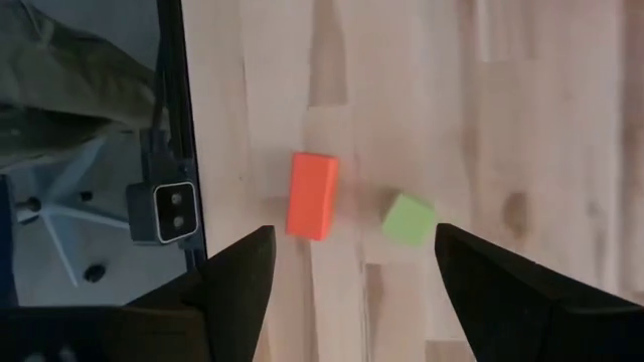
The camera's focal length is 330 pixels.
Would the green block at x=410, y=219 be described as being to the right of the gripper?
yes

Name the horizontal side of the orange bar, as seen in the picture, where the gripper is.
right

